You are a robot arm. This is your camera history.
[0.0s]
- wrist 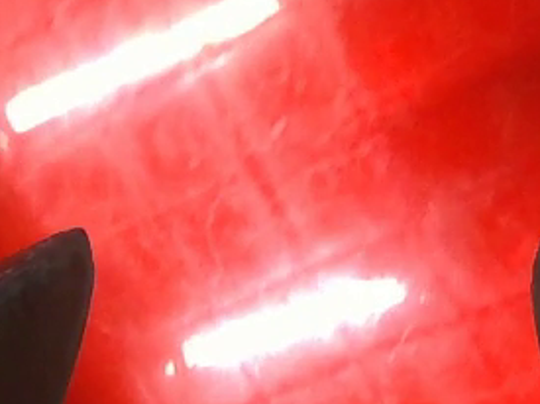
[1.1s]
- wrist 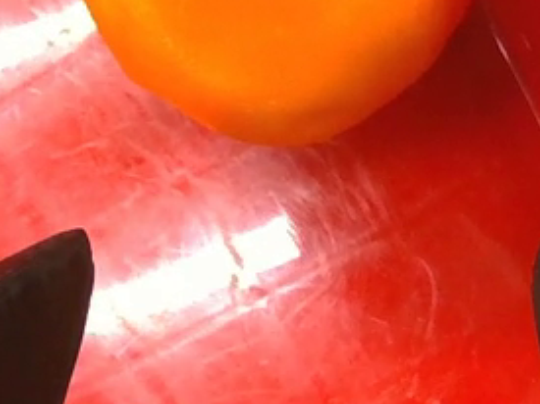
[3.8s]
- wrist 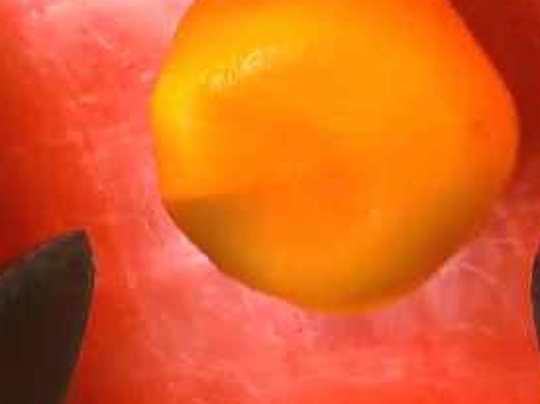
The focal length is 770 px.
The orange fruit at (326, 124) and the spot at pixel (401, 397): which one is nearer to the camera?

the orange fruit at (326, 124)

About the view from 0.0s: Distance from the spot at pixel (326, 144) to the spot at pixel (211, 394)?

roughly 104 millimetres

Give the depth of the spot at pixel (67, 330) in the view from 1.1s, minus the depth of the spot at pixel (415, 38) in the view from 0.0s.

-90 millimetres

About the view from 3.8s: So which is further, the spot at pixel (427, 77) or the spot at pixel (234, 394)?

the spot at pixel (234, 394)

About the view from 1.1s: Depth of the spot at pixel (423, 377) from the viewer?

roughly 212 millimetres

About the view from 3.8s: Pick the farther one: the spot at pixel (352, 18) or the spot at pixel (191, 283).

the spot at pixel (191, 283)

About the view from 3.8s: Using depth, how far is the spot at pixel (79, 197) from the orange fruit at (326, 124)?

roughly 110 millimetres

